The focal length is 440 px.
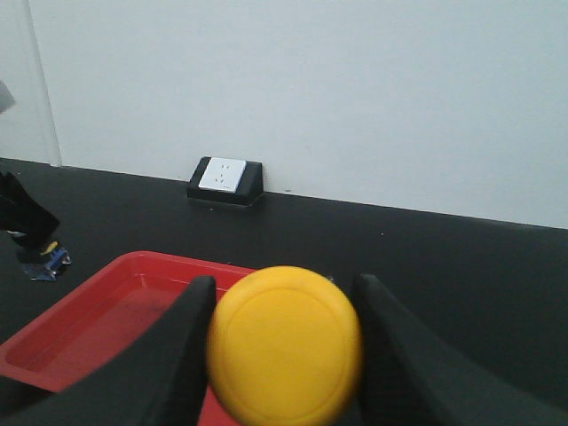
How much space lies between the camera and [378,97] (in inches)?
33.23

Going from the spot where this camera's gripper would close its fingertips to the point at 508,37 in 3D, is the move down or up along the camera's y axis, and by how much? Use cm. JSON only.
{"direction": "up", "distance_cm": 30.0}

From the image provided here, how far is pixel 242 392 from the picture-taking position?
97 millimetres

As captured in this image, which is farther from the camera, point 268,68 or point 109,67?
point 109,67

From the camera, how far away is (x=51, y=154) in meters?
1.167

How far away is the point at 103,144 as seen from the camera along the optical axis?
1.105m

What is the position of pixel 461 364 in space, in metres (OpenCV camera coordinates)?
(0.031, 0.029, 0.077)

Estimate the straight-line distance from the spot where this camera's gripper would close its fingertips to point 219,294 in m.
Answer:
0.530

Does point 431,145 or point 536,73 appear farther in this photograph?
point 431,145

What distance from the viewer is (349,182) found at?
0.930 metres

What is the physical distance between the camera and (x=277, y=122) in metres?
0.932

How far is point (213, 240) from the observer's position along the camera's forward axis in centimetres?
78.5

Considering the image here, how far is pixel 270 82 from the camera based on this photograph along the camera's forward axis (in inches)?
35.47

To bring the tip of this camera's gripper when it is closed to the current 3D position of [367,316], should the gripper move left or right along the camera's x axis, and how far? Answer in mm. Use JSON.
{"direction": "right", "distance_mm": 19}

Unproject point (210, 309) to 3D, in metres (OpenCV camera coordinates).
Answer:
(-0.017, 0.026, 0.104)

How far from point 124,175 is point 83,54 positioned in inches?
11.51

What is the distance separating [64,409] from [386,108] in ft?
2.764

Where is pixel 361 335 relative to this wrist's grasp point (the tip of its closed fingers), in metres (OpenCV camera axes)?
(0.018, 0.002, -0.016)

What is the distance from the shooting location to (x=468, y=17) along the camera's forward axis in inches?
29.48

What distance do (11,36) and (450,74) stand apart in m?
1.002

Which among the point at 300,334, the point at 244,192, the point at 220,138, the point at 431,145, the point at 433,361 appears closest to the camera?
the point at 433,361

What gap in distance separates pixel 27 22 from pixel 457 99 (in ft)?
3.165

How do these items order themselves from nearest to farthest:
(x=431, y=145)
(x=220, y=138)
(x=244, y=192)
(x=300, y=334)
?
(x=300, y=334)
(x=431, y=145)
(x=244, y=192)
(x=220, y=138)

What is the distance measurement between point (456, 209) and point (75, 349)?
70.4 cm

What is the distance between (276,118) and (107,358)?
576 millimetres

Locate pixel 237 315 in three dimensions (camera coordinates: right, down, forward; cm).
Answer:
(-1.1, 2.7, 10.3)
